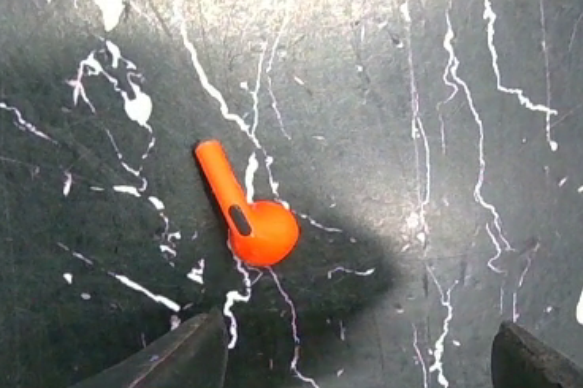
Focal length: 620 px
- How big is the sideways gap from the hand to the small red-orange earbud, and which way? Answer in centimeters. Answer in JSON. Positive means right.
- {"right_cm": -2.1}
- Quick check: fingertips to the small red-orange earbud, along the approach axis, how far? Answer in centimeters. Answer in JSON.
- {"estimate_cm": 1.6}
